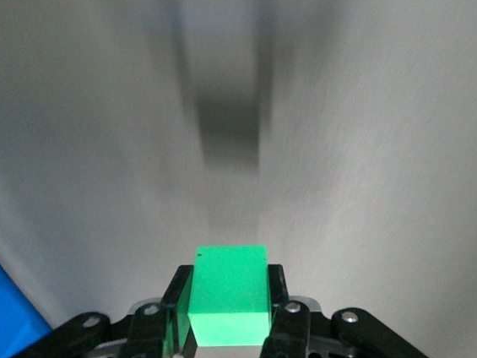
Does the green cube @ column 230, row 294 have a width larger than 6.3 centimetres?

no

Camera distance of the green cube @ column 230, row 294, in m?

0.139 metres, roughly.

